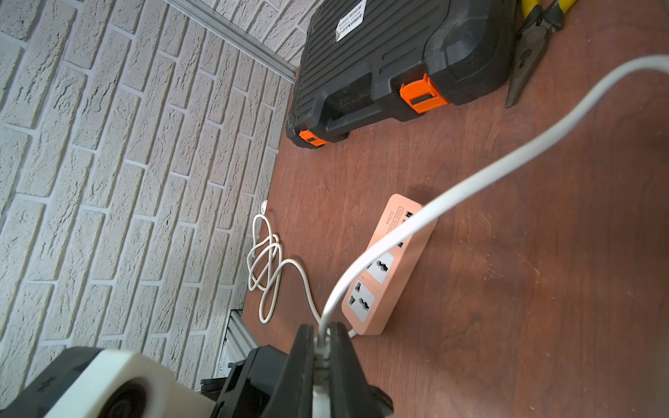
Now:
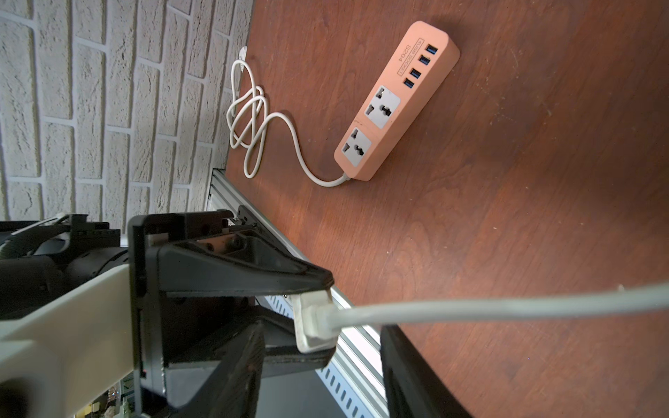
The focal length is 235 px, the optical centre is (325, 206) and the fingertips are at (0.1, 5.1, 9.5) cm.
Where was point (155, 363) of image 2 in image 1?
out of view
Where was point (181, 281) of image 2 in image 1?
out of view
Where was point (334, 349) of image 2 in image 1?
out of view
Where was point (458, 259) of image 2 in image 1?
out of view
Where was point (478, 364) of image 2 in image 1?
out of view
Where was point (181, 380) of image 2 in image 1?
out of view
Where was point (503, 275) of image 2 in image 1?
out of view
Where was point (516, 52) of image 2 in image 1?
[485, 215]
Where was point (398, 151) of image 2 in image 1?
[403, 302]
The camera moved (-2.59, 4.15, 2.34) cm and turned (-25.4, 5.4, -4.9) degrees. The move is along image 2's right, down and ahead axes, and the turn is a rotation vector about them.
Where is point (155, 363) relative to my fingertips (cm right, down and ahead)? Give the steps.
Match in image 1: out of view, so can't triangulate
Estimated depth: about 12.2 cm
Right of the camera: about -8.8 cm
Down from the camera: about 7.7 cm
From the fingertips = (right, down, depth) - fingertips = (-8.8, 7.7, 12.2) - (0.1, 5.1, 9.5) = (-8.9, 2.6, 2.7) cm
Between the fingers? no
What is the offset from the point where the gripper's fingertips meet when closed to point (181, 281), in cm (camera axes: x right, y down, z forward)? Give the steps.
Match in image 1: out of view, so can't triangulate
Estimated depth: about 12.2 cm
Right of the camera: about -7.5 cm
Down from the camera: about 3.6 cm
From the fingertips = (right, down, depth) - fingertips = (-7.5, 3.6, 12.2) - (0.1, 5.1, 9.5) = (-7.6, -1.5, 2.7) cm
Between the fingers? no
